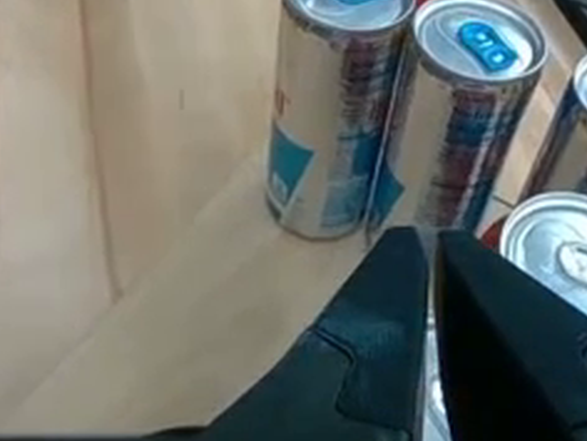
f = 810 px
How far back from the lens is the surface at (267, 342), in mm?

Roughly 368mm from the viewpoint.

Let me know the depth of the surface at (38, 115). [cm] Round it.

The surface at (38, 115) sits about 50cm away.

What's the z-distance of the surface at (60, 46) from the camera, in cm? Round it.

54cm from the camera.

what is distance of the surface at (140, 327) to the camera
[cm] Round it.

37cm or so.

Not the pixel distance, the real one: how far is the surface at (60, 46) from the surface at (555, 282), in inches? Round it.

I'd say 16in.

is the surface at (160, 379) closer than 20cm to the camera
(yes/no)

No.

